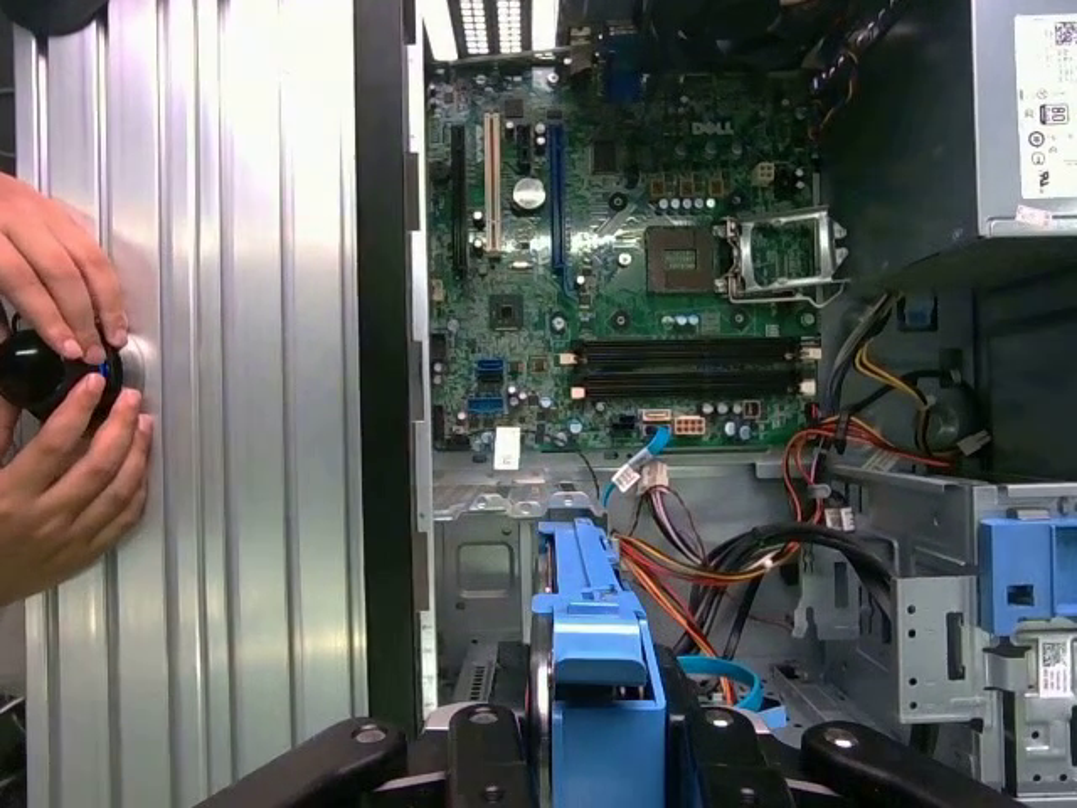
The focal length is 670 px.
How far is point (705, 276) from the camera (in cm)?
41.5
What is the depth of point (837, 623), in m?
0.38
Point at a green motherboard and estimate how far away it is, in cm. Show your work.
Position in the image: (589, 327)
Opposite edges: (622, 98), (622, 446)
Size in pixels = 446 - 98 = 348 px
Actual size ≈ 22.0 cm
Distance from the camera = focal length * actual size / size in pixels = 670 * 22.0 / 348 = 42.4 cm
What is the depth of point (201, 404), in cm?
43.3
